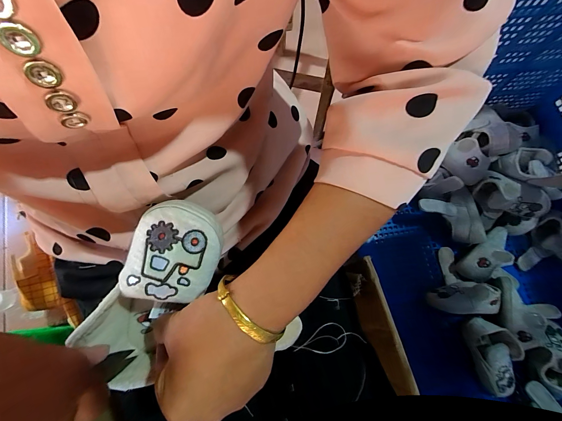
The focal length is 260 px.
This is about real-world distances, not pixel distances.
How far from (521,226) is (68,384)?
83.6 cm

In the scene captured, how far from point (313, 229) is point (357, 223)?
0.087 ft

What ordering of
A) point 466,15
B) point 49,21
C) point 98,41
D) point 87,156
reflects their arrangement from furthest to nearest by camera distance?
point 87,156, point 466,15, point 98,41, point 49,21

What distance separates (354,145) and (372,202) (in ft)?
0.119

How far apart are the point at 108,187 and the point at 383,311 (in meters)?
0.351

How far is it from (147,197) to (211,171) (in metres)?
0.061

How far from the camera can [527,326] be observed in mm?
557

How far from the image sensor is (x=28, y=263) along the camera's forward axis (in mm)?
357

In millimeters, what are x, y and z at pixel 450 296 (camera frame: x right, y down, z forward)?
(368, 188, 574)

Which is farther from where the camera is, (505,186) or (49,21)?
(505,186)

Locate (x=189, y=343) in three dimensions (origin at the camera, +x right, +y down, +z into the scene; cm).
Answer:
(-5.6, 8.1, 16.2)

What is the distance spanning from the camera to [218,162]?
0.794 feet

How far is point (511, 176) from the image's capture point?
1.960ft

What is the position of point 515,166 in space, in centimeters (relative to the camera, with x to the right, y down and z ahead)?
(52.6, -10.0, 59.3)

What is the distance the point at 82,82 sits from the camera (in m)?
0.121

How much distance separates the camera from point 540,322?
21.99 inches

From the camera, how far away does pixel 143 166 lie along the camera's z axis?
0.191 meters

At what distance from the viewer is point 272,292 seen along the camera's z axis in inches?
5.89

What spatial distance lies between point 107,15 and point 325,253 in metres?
0.153

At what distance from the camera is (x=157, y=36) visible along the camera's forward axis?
0.123 m

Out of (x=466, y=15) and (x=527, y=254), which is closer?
(x=466, y=15)

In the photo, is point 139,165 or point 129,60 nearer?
point 129,60

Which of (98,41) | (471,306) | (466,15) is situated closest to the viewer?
(98,41)
